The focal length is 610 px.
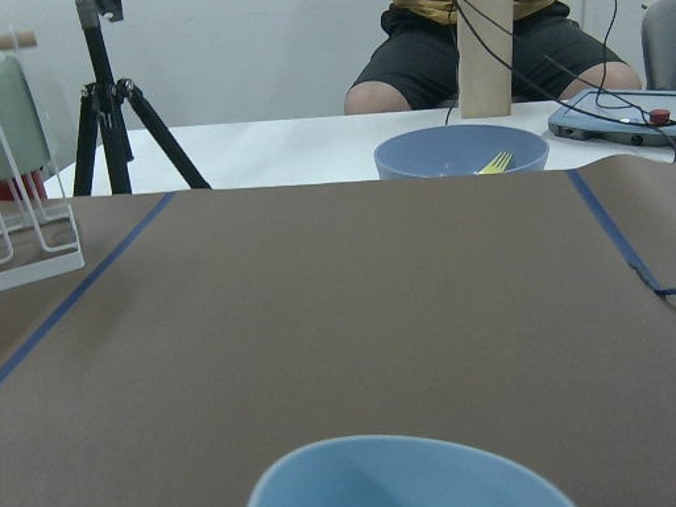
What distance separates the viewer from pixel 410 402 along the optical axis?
317 millimetres

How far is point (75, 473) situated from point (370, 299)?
20.0 centimetres

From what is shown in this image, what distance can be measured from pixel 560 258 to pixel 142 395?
291 millimetres

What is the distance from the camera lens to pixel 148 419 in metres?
0.328

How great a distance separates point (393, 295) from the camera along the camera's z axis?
0.413 meters

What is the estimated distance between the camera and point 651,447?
0.894ft

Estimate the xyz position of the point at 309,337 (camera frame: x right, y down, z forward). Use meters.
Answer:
(-0.018, 0.052, 0.379)

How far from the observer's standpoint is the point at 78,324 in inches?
16.64

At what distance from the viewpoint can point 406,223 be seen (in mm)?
514

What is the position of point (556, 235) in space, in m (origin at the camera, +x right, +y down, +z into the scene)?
(0.168, -0.014, 0.466)

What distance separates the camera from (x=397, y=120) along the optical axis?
1198mm

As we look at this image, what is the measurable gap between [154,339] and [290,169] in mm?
622

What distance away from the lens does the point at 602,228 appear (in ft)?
1.531

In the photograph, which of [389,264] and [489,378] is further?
[389,264]

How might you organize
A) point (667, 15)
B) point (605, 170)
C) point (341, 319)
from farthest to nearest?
point (667, 15) → point (605, 170) → point (341, 319)

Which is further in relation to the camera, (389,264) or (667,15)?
(667,15)

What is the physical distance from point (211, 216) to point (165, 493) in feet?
1.061

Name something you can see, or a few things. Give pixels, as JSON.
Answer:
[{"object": "fork", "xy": [497, 165]}]
